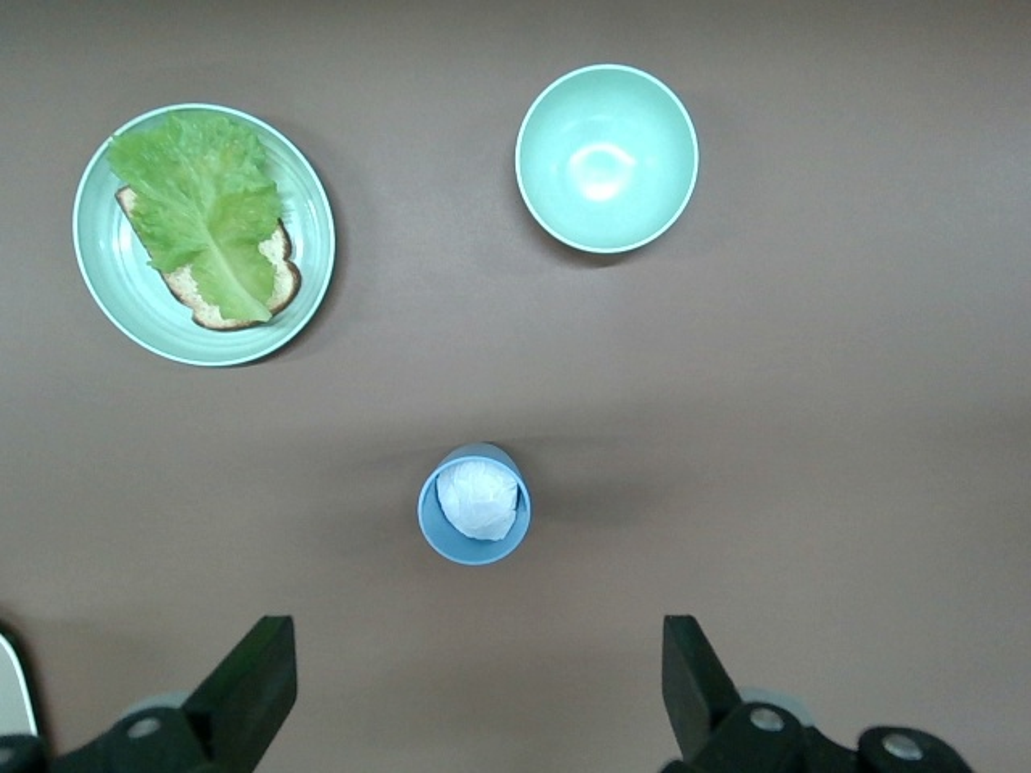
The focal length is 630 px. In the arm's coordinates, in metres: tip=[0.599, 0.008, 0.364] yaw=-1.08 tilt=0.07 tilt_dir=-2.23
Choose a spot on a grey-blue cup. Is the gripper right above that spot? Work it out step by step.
Grey-blue cup: pixel (467, 551)
Where the gripper would land: (495, 400)
Gap right in the image ≈ -0.022 m
Gap up in the image ≈ -0.098 m
Image right, in the arm's axes = (cos(yaw), sin(yaw)) = (cos(-1.08), sin(-1.08)) = (0.471, -0.882)
Image up, in the arm's axes = (-sin(yaw), cos(yaw)) = (0.882, 0.471)
Move = gap right · image right + gap up · image up = -0.022 · (0.471, -0.882) + (-0.098) · (0.882, 0.471) = (-0.097, -0.027) m
Goal = tip + move = (0.599, 0.008) + (-0.097, -0.027) = (0.502, -0.019) m
Distance to move = √((-0.097)² + (-0.027)²) = 0.101 m
Lined up (within 0.02 m)? 0.101 ≥ 0.02, so no
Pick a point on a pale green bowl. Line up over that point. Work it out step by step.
Pale green bowl: pixel (606, 145)
Where the gripper would land: (495, 400)
Gap right in the image ≈ 0.093 m
Gap up in the image ≈ 0.206 m
Image right, in the arm's axes = (cos(yaw), sin(yaw)) = (cos(-1.08), sin(-1.08)) = (0.471, -0.882)
Image up, in the arm's axes = (-sin(yaw), cos(yaw)) = (0.882, 0.471)
Move = gap right · image right + gap up · image up = 0.093 · (0.471, -0.882) + 0.206 · (0.882, 0.471) = (0.225, 0.015) m
Goal = tip + move = (0.599, 0.008) + (0.225, 0.015) = (0.824, 0.023) m
Distance to move = √(0.225² + 0.015²) = 0.225 m
Lined up already (within 0.02 m)? 0.225 ≥ 0.02, so no
